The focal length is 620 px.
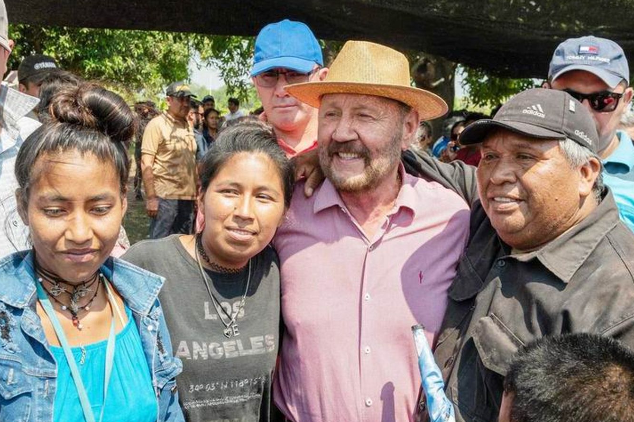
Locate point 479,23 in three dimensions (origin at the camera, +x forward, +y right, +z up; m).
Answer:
(3.96, 1.04, 1.20)

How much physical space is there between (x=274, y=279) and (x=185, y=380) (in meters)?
0.48

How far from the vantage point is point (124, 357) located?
5.82 feet

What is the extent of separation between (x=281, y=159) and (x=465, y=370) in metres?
0.96

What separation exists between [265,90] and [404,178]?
0.97 meters

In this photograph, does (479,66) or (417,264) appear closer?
(417,264)

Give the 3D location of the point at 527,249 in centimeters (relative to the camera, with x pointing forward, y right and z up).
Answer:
(199, 67, -12)

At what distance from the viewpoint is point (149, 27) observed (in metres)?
3.99

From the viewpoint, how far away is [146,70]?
52.6 ft

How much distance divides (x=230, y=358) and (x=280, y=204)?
0.56 meters

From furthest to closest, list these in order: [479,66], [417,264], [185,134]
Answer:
[185,134] → [479,66] → [417,264]

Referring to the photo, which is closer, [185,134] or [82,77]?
[82,77]

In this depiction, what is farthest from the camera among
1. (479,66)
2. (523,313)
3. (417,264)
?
(479,66)

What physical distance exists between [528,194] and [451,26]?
251cm

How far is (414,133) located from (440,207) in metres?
0.37

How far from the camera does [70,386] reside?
5.42ft

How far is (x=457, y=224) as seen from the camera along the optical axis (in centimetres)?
241

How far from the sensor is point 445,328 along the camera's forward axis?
219 cm

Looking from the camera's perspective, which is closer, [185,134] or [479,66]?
[479,66]

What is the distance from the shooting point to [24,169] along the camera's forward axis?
173 cm

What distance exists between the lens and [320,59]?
321cm

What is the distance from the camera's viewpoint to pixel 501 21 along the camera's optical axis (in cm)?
390

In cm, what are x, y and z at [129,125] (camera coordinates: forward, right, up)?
(188, -57, 26)
